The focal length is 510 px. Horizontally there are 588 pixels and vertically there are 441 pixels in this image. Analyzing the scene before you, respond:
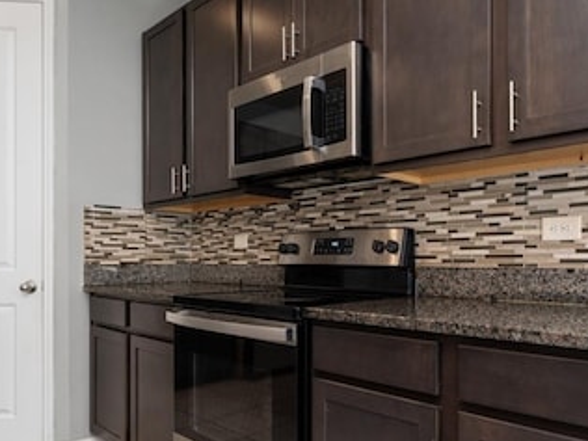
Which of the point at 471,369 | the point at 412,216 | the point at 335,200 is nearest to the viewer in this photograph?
the point at 471,369

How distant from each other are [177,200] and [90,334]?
88 cm

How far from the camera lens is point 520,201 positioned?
5.44 feet

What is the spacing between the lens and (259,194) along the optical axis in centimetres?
249

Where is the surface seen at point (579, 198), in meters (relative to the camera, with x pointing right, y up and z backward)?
(0.90, 0.07, -1.52)

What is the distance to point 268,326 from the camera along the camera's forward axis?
1598 mm

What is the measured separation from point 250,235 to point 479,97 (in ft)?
5.49

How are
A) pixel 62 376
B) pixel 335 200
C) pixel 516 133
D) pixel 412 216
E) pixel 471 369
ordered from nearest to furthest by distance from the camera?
pixel 471 369, pixel 516 133, pixel 412 216, pixel 335 200, pixel 62 376

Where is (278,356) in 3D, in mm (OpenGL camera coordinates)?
(-45, -436, -1599)

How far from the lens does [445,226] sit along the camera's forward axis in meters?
1.88

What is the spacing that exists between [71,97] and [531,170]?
2.43 meters

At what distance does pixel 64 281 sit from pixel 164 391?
3.20ft

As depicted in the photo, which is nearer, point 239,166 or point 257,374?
point 257,374

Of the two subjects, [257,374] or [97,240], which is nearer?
[257,374]

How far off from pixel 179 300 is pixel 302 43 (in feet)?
3.63

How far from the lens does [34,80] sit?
117 inches

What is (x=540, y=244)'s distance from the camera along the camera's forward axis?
1591 mm

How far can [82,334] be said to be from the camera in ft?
9.50

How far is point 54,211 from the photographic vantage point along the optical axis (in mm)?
2906

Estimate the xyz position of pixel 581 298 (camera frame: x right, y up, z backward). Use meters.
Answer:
(0.89, -0.24, -1.46)

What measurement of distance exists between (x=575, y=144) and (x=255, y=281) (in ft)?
6.09

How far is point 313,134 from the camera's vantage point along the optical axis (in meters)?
1.87
